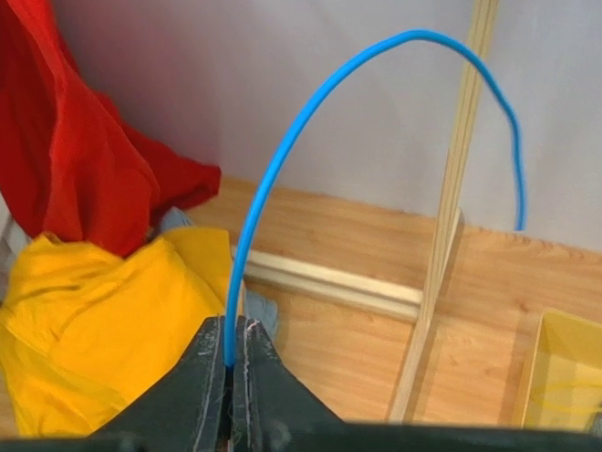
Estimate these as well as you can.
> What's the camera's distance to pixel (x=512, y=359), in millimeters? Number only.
573
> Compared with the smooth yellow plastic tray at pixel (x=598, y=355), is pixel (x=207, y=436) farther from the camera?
no
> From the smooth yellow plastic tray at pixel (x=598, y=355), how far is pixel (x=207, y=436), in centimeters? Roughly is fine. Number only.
55
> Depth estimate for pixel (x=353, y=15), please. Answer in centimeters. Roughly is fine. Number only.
53
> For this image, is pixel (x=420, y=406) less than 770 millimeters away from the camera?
yes
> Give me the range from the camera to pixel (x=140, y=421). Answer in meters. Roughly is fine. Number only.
0.08
